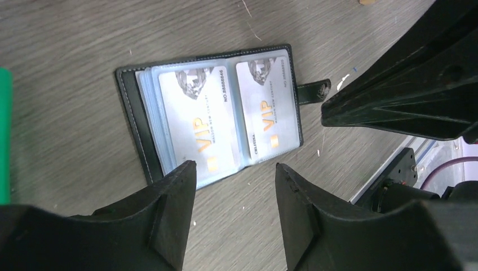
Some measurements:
- How long is the whitish VIP card seen at (264, 76), measured along its longest visible side? In centimetres, please. No need to be exact.
- Around 9 cm, longest side.
- depth of the card holder seen at (211, 104)
In centimetres, please. No need to be exact.
- The camera is 19 cm from the card holder seen at (211, 104).
